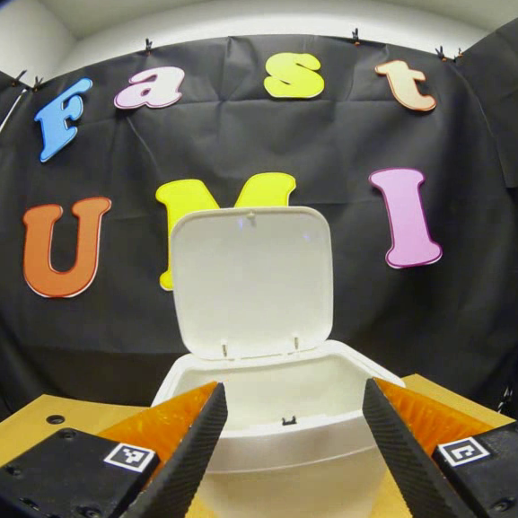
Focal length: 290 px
What's the actual width across the lid near (250, 251)? Reply in plain English.
18.1 cm
i need the depth for the lid near (250, 251)
Reply in plain English.
It's about 31.0 cm away.
